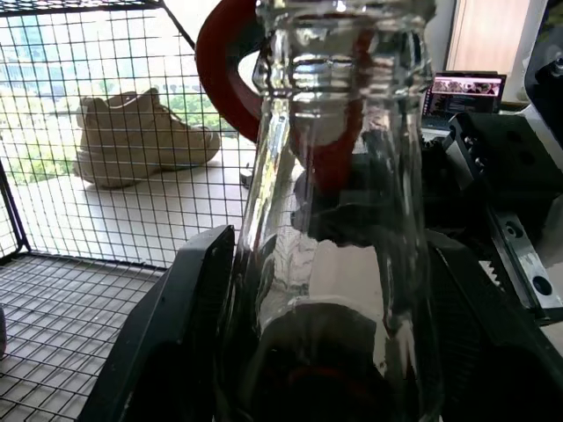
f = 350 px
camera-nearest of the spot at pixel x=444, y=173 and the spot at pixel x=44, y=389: spot at pixel x=444, y=173
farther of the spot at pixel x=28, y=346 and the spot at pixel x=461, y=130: spot at pixel x=28, y=346
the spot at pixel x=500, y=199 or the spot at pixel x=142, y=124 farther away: spot at pixel x=142, y=124
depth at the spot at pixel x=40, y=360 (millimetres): 209
